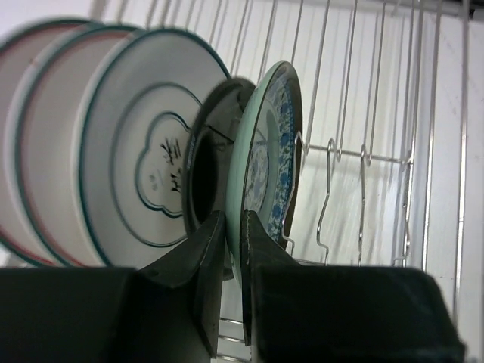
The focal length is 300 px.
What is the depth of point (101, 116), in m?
0.148
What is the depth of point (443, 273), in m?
0.280
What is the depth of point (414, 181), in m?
0.301
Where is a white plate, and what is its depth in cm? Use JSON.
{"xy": [53, 110], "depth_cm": 14.8}
